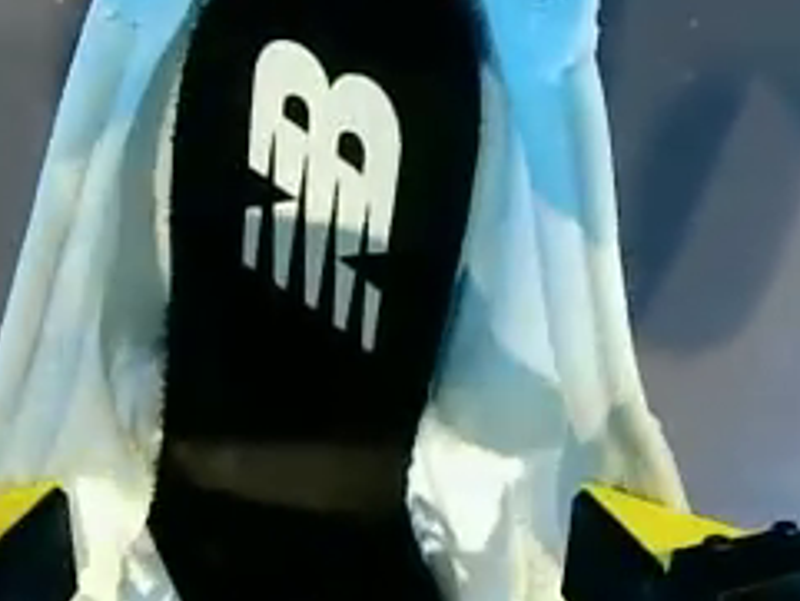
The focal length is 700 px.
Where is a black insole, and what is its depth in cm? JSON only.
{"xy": [330, 74], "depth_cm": 12.6}
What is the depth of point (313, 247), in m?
0.14
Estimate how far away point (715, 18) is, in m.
0.18
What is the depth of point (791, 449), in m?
0.22
